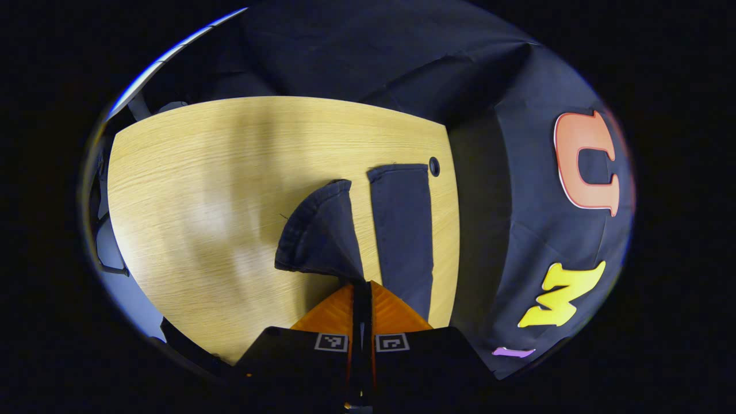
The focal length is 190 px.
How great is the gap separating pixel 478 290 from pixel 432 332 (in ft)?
2.17

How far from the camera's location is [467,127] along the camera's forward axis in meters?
0.45

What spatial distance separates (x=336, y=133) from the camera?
26.1 cm

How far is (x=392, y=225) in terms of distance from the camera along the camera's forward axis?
0.34m

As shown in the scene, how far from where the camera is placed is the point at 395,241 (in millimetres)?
350

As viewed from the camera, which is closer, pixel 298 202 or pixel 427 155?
pixel 298 202

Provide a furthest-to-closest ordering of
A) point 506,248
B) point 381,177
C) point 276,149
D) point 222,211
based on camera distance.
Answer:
point 506,248 → point 381,177 → point 276,149 → point 222,211

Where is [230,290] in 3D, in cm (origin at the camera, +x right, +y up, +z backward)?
(-17.4, -11.4, -16.4)

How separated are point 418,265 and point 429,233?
93mm

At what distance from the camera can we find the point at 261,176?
19.5 centimetres

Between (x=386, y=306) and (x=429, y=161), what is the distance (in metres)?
0.42

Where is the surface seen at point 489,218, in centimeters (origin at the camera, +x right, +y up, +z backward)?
(36.0, -2.6, -46.2)

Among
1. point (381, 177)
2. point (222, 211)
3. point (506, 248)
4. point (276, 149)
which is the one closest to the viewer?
point (222, 211)

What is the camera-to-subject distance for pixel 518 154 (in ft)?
1.05

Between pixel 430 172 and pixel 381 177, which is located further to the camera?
pixel 430 172

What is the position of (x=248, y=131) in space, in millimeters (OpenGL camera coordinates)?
(-150, 113, -176)

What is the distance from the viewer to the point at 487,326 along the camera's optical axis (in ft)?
1.55

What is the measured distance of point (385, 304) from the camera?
10.7 cm

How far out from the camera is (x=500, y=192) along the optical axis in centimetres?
41.1

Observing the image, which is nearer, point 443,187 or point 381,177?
point 381,177

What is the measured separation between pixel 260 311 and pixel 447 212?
515 mm

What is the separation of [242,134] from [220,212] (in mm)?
111

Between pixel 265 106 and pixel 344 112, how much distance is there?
13.3cm
